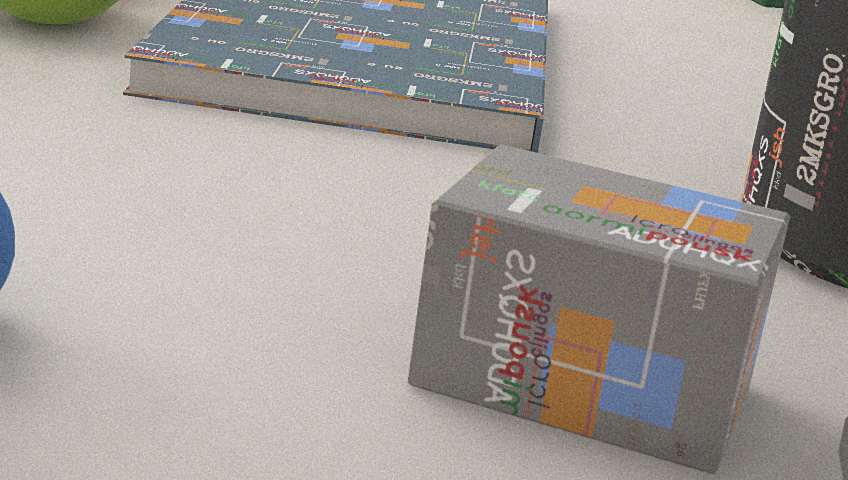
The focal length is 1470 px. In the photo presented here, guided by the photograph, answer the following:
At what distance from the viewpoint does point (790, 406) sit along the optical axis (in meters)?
0.34

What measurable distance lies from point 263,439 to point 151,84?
0.21m

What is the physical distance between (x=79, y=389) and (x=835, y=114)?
0.690ft

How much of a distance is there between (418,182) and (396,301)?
0.278 ft

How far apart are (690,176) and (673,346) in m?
0.19

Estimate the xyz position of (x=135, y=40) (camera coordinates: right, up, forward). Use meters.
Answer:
(-0.106, 0.073, 0.540)

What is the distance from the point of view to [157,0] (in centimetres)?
59.6

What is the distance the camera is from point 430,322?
0.32 meters

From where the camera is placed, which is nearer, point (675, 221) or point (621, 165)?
point (675, 221)

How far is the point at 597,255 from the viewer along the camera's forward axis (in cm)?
29.7

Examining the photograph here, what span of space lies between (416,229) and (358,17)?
17.2cm

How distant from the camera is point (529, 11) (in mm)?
599

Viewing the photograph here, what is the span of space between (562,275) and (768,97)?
0.15 metres

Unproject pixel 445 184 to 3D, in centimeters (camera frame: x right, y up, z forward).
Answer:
(0.6, 1.7, 44.2)

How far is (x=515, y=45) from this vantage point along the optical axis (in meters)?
0.55

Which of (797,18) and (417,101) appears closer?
(797,18)

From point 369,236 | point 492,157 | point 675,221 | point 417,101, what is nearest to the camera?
point 675,221

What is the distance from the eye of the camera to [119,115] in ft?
1.52

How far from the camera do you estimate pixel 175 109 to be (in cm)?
47.5

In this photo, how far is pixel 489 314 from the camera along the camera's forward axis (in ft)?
1.02

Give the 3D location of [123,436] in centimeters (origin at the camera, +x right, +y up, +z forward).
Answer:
(-5.9, -3.9, 29.0)

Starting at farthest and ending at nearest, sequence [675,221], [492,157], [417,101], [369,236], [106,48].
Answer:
[106,48], [417,101], [369,236], [492,157], [675,221]
